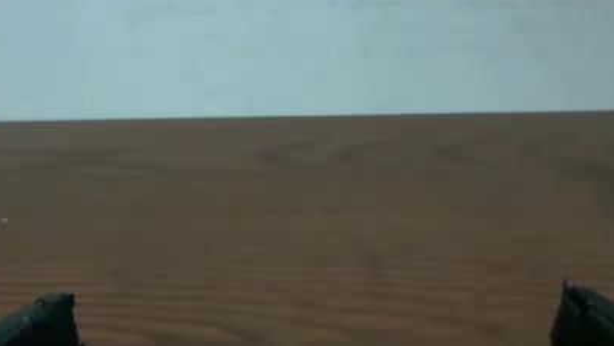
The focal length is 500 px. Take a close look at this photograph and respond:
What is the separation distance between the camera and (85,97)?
0.62 m

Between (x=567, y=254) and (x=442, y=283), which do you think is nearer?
(x=442, y=283)

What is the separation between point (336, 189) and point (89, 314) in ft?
0.79

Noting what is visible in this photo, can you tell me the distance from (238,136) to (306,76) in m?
0.11

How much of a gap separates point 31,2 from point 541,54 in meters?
0.60

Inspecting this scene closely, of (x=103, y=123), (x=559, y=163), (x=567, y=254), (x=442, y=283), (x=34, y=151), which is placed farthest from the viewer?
(x=103, y=123)

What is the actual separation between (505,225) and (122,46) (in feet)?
1.51

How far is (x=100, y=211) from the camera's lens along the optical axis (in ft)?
1.54

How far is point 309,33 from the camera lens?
57.5 centimetres

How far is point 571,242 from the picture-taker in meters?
0.42

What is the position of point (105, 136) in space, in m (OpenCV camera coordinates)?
(-0.245, -0.045, 0.603)

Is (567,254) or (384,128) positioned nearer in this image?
(567,254)

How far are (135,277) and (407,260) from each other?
216mm

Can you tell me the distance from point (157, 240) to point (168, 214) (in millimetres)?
36

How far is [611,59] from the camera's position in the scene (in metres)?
0.60

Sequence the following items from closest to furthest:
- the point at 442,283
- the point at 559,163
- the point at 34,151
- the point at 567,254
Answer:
the point at 442,283, the point at 567,254, the point at 559,163, the point at 34,151

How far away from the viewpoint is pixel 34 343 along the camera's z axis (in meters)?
0.08

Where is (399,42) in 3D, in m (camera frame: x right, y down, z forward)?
(0.110, -0.155, 0.583)

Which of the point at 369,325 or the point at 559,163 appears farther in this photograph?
the point at 559,163

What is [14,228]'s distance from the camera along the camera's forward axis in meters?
0.45

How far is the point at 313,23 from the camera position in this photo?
569 millimetres

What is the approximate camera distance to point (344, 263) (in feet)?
1.33

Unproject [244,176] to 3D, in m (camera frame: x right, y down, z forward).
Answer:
(-0.064, 0.003, 0.519)
